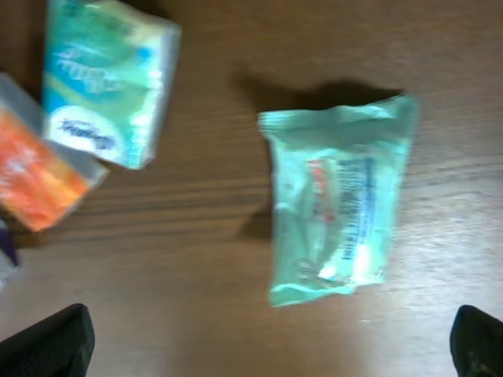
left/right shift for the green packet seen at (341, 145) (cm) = right: 4
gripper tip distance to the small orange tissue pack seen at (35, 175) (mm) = 163
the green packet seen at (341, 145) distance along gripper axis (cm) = 11
